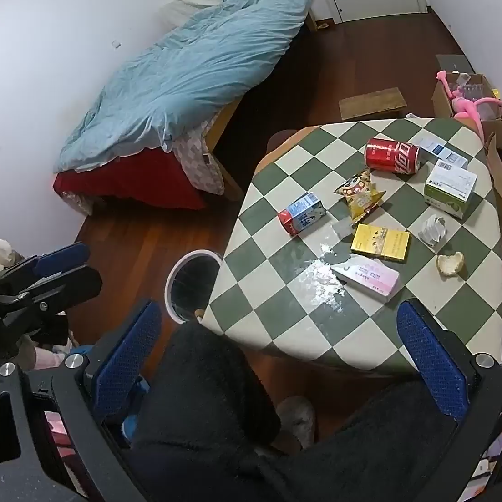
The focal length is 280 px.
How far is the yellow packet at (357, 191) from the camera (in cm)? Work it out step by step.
True size ≈ 7.5 cm
Edges: (349, 179), (371, 211)
Size in pixels = √((371 - 349)² + (211 - 179)²) = 39 px
Depth = focal length × true size / size in pixels = 280 × 7.5 / 39 = 53.8 cm
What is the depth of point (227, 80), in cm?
99.0
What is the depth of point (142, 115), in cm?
90.3
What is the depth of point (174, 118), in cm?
85.0
